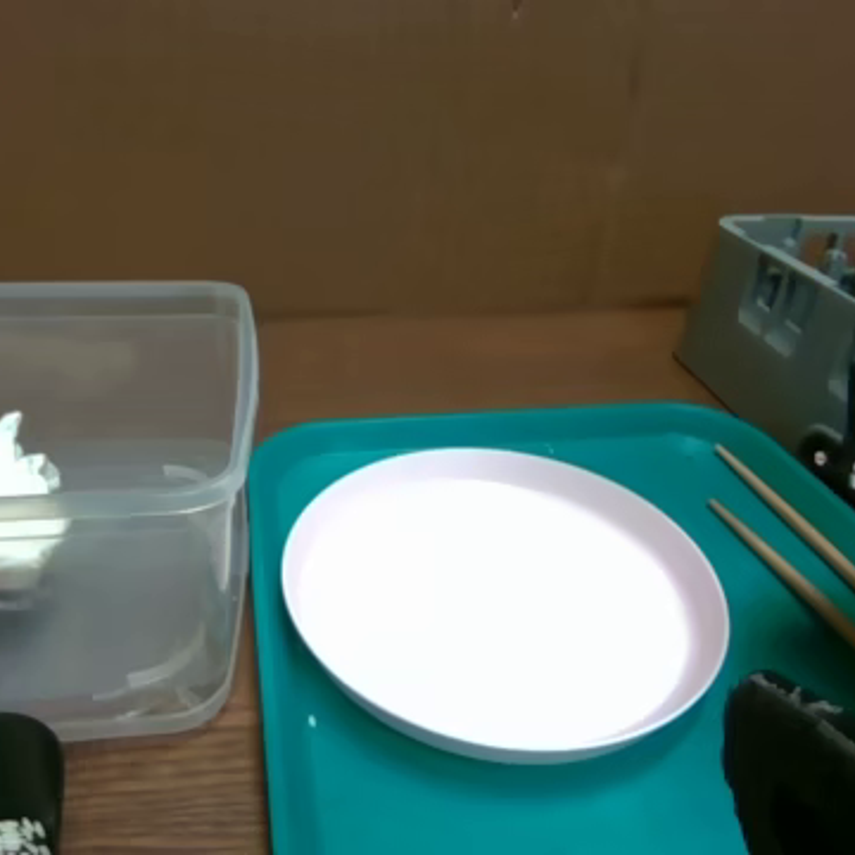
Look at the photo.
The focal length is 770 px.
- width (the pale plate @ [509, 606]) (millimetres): 182
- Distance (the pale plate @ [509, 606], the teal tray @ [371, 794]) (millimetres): 107
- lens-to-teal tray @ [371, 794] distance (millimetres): 263
